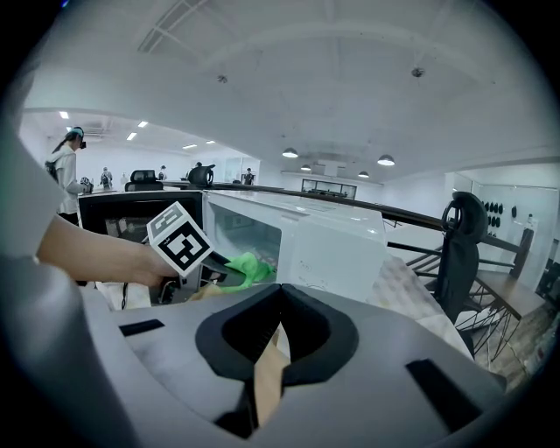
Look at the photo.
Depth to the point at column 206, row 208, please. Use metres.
0.36

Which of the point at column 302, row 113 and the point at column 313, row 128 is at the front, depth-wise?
point at column 302, row 113

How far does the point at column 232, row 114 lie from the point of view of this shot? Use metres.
2.73

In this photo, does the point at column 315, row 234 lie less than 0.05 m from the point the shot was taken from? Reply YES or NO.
NO

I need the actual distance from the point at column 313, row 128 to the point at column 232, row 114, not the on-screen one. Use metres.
2.39

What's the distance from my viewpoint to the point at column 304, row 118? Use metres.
3.15

